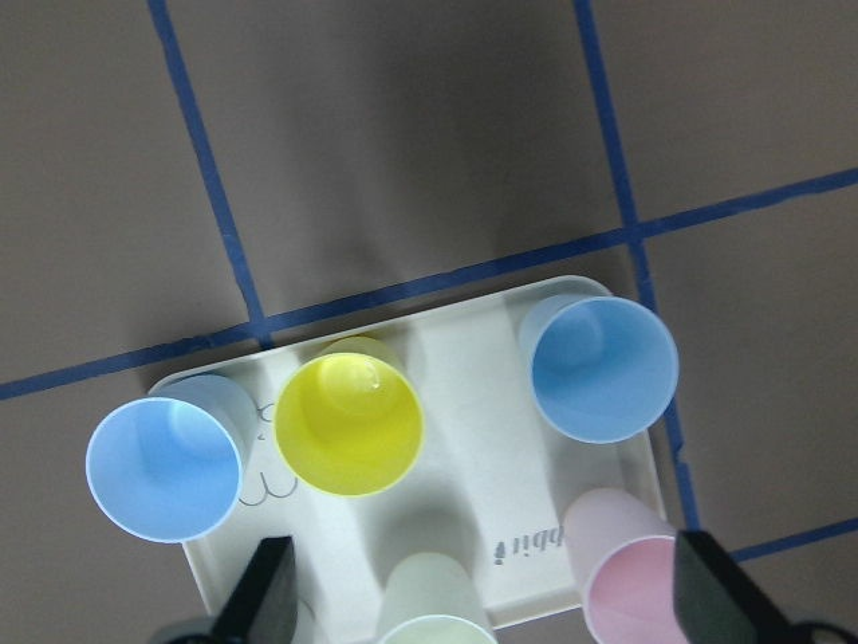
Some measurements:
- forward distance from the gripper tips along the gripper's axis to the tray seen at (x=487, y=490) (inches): 8.8
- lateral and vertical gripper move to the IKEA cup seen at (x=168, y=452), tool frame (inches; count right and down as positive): -6.3, 1.3
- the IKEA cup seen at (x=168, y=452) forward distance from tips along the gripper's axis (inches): 7.3
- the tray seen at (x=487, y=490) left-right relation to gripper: right
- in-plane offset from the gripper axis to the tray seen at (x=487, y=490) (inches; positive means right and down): 0.9, 2.8
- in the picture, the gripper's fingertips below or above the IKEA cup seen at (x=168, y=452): below
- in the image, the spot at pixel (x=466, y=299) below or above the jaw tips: above
